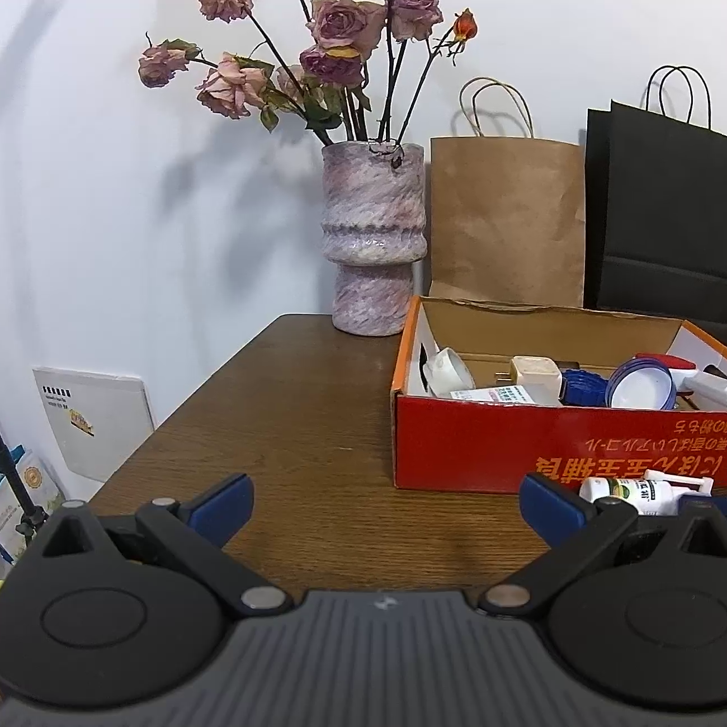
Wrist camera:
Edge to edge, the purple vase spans 12.1 cm.
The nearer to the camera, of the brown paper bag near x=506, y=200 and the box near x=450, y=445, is the box.
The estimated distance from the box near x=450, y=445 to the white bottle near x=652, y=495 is 13.2 cm.
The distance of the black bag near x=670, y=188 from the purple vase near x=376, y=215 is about 37.0 cm.
